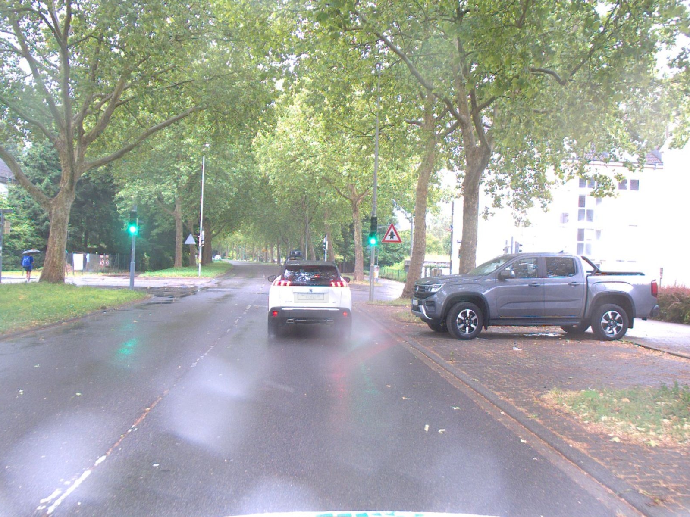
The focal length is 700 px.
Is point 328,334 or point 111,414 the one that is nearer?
point 111,414

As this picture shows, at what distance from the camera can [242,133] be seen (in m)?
33.8

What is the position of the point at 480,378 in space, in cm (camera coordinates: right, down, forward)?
(181, 153, 933)

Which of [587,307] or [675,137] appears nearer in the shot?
[587,307]

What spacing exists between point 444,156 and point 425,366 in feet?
79.1

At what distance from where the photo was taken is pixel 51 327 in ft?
48.7

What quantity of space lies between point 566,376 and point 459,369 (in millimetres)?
1503

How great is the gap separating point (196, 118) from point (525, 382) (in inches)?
1075

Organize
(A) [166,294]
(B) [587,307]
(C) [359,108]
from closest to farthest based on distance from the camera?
1. (B) [587,307]
2. (A) [166,294]
3. (C) [359,108]

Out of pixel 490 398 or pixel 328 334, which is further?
pixel 328 334

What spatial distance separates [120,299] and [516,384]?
52.7ft

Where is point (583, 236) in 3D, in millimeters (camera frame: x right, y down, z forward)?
(20156, -1744, 59203)

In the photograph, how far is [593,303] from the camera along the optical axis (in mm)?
15035

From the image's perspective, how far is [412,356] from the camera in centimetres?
1159

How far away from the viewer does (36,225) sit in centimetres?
5592

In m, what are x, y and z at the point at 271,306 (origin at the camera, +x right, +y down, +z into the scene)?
(-1.47, 0.91, 13.84)

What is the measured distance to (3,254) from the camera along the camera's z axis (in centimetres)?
5066

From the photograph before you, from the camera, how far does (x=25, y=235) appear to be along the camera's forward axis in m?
52.9

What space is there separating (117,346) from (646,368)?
8633 millimetres

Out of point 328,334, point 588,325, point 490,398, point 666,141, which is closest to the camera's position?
point 490,398

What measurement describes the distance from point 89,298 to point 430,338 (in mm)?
12160

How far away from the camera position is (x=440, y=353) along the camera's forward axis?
482 inches

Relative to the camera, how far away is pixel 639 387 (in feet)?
27.5
